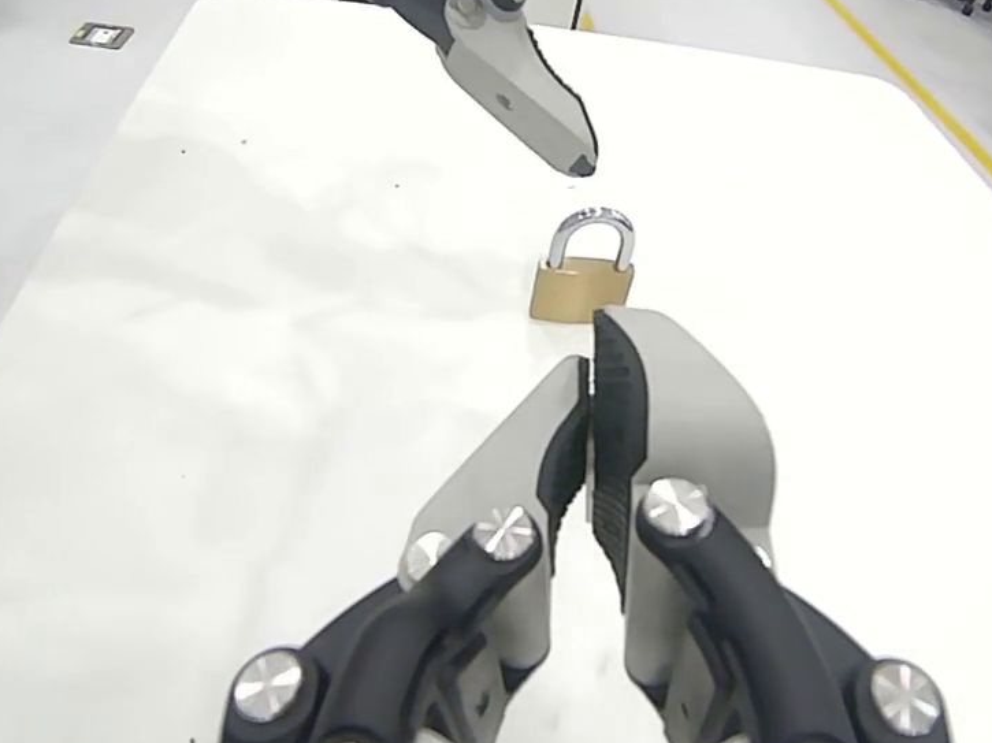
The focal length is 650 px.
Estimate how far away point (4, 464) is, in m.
0.220
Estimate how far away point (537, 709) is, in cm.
19.6
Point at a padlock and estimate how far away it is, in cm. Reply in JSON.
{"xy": [571, 288], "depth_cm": 30.0}
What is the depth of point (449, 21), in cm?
16.6
